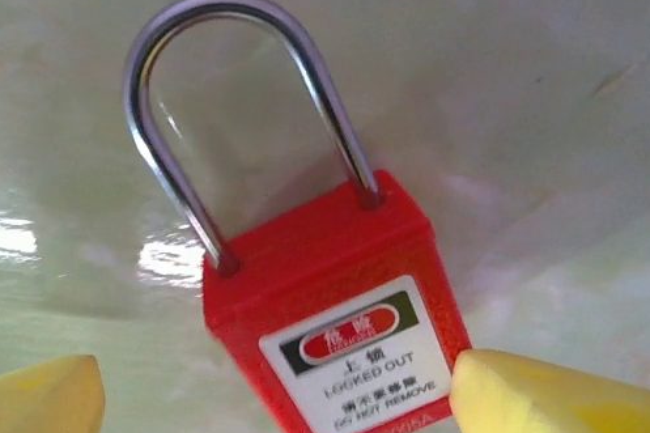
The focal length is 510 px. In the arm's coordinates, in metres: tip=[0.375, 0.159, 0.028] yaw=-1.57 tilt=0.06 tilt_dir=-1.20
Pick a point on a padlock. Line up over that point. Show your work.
Padlock: pixel (330, 305)
Going straight down, the gripper lands at: (281, 375)
Offset right in the picture ≈ 0.008 m
Offset up in the picture ≈ 0.018 m
Picture right, in the arm's axes = (cos(yaw), sin(yaw)) = (cos(-1.57), sin(-1.57)) = (0.001, -1.000)
Picture up, in the arm's axes = (-sin(yaw), cos(yaw)) = (1.000, 0.001)
Move = offset right * picture right + offset up * picture up = 0.008 * (0.001, -1.000) + 0.018 * (1.000, 0.001) = (0.018, -0.008) m
Goal = tip + move = (0.375, 0.159) + (0.018, -0.008) = (0.393, 0.151) m
Length of the move = sqrt(0.018^2 + (-0.008)^2) = 0.01970 m
Lined up to begin with (within 0.02 m)? 0.01970 < 0.02, so yes
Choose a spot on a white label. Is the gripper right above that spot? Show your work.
White label: pixel (362, 364)
Going straight down, the gripper lands at: (281, 375)
Offset right in the picture ≈ 0.015 m
Offset up in the picture ≈ 0.004 m
Picture right, in the arm's axes = (cos(yaw), sin(yaw)) = (cos(-1.57), sin(-1.57)) = (0.001, -1.000)
Picture up, in the arm's axes = (-sin(yaw), cos(yaw)) = (1.000, 0.001)
Move = offset right * picture right + offset up * picture up = 0.015 * (0.001, -1.000) + 0.004 * (1.000, 0.001) = (0.004, -0.015) m
Goal = tip + move = (0.375, 0.159) + (0.004, -0.015) = (0.379, 0.144) m
Length of the move = sqrt(0.004^2 + (-0.015)^2) = 0.016 m
Lined up (within 0.02 m)? 0.016 < 0.02, so yes
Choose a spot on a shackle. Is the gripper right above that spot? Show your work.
Shackle: pixel (208, 5)
Going straight down, the gripper lands at: (281, 375)
Offset right in the picture ≈ -0.008 m
Offset up in the picture ≈ 0.064 m
Picture right, in the arm's axes = (cos(yaw), sin(yaw)) = (cos(-1.57), sin(-1.57)) = (0.001, -1.000)
Picture up, in the arm's axes = (-sin(yaw), cos(yaw)) = (1.000, 0.001)
Move = offset right * picture right + offset up * picture up = -0.008 * (0.001, -1.000) + 0.064 * (1.000, 0.001) = (0.064, 0.008) m
Goal = tip + move = (0.375, 0.159) + (0.064, 0.008) = (0.439, 0.167) m
Length of the move = sqrt(0.064^2 + 0.008^2) = 0.064 m
Lined up (within 0.02 m)? 0.064 >= 0.02, so no
